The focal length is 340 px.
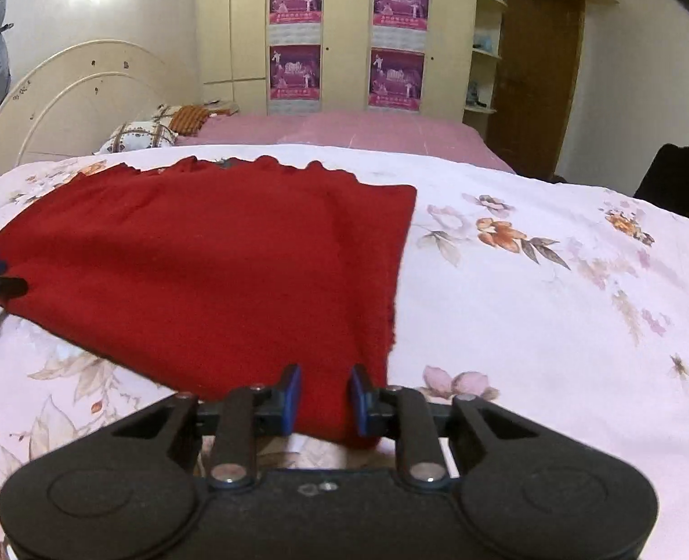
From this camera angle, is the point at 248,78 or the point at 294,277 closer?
the point at 294,277

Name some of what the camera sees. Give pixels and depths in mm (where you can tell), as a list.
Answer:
- dark red knit garment (212, 261): 181 mm
- floral bedspread (543, 306): 222 mm
- brown door (533, 80): 2260 mm
- cream headboard (67, 98)
- pink cover (339, 130): 1387 mm

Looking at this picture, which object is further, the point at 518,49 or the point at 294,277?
the point at 518,49

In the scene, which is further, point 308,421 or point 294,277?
point 294,277

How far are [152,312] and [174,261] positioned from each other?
36mm

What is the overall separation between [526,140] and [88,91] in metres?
3.330

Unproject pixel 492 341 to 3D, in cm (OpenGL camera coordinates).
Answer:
(9.4, -3.8, -19.7)

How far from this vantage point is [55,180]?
41.1 centimetres

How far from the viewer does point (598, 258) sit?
0.277 m

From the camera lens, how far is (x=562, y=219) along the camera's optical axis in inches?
13.04

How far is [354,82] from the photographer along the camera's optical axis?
219.2cm

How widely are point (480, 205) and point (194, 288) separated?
29.8 cm

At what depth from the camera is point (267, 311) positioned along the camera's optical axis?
0.163 meters

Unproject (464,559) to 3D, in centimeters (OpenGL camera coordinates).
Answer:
(1.9, -4.1, -3.5)

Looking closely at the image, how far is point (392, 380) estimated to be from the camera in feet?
0.541

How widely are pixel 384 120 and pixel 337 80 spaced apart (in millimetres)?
878

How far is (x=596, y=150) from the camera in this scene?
7.063 feet

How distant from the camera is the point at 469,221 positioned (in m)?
0.311
